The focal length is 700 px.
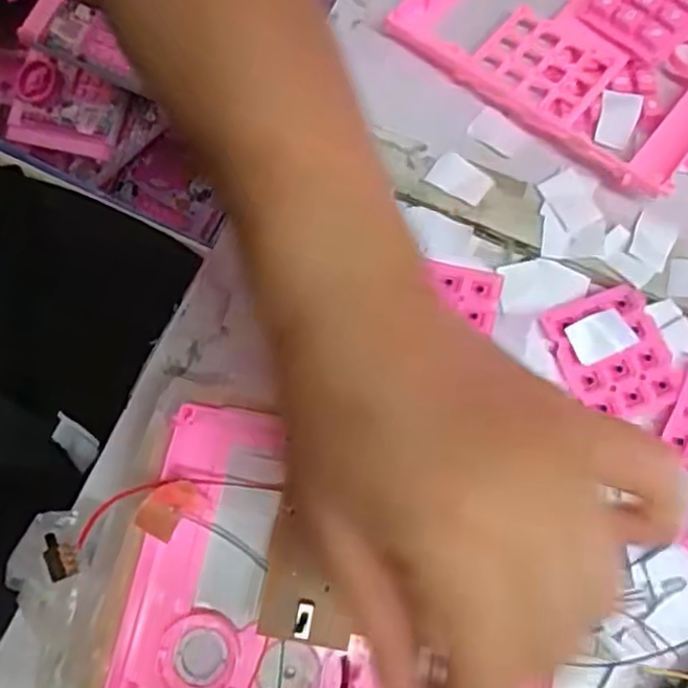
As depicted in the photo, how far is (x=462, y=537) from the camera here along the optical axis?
15.3 centimetres

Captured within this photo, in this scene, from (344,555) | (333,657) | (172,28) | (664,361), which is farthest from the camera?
(664,361)

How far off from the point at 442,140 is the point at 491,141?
25mm

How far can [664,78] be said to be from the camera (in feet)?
1.119

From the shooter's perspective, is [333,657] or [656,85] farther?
[656,85]

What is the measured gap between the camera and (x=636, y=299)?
0.323 metres

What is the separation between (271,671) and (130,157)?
0.586 m

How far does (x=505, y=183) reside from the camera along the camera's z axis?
0.343 metres

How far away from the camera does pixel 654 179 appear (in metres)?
0.304

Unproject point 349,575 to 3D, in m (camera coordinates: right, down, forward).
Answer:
(0.002, 0.062, 0.192)

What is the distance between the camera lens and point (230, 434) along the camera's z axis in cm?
29.2

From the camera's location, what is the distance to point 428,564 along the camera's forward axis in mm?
159

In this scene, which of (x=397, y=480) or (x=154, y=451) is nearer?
(x=397, y=480)

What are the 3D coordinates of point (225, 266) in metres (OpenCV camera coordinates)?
(-0.056, -0.038, 0.337)

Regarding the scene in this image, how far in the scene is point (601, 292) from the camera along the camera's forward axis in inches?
12.84

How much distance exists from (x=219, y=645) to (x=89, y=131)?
58.6cm

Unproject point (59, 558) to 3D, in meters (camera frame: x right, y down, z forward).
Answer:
(-0.108, 0.082, 0.280)

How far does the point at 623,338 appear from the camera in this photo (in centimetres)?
31.9

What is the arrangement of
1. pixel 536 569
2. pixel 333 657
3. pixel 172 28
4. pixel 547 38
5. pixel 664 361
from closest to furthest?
pixel 536 569 < pixel 172 28 < pixel 333 657 < pixel 664 361 < pixel 547 38

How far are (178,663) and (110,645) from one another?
26 millimetres

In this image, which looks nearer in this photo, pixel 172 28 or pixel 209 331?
pixel 172 28

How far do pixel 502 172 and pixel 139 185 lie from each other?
534mm
